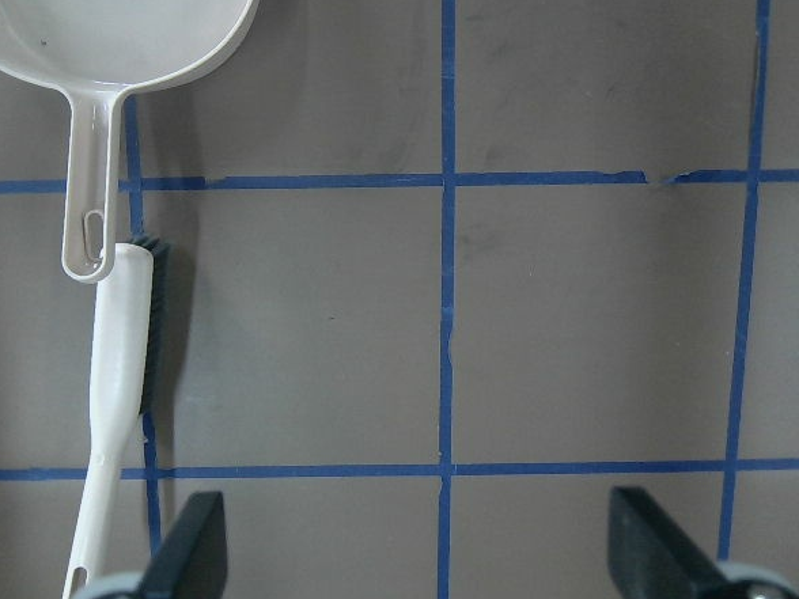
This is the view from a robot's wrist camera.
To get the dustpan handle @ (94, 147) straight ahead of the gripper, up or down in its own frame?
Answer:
up
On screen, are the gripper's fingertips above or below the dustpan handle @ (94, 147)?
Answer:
below
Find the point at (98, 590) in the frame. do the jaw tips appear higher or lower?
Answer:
higher
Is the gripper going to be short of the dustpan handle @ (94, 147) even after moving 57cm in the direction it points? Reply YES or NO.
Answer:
NO
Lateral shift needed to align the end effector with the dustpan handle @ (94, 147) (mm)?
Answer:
194mm to the left
